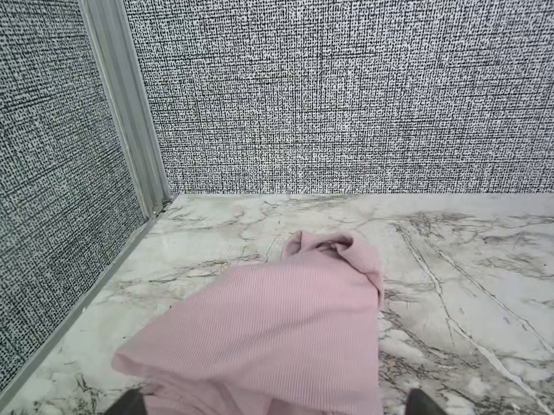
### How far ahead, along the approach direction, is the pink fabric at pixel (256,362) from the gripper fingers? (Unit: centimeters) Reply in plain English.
Roughly 7.9 cm ahead of the tips.

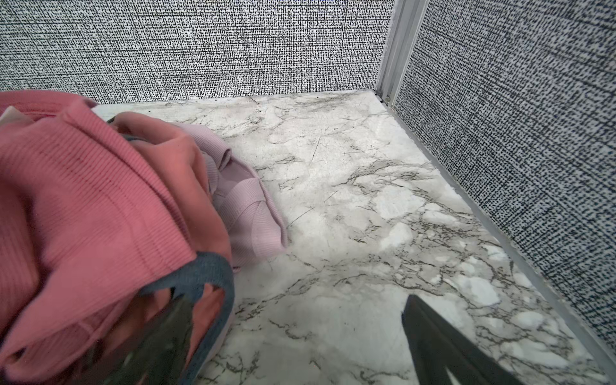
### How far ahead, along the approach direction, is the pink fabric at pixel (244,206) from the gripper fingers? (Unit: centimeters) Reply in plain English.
Roughly 9.1 cm ahead of the tips.

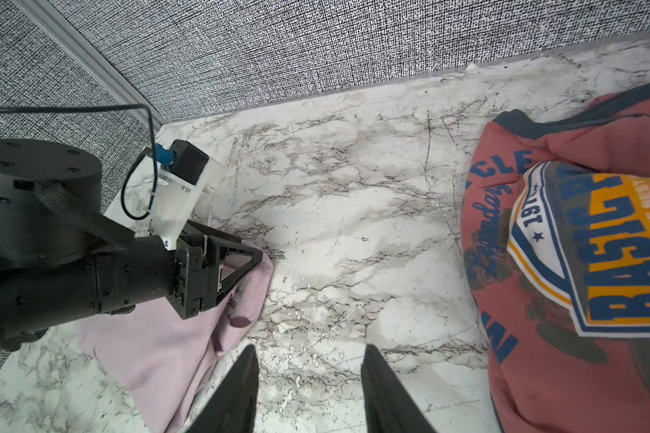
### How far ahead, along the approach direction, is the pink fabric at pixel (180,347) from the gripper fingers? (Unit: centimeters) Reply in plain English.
Roughly 15.6 cm ahead of the tips.

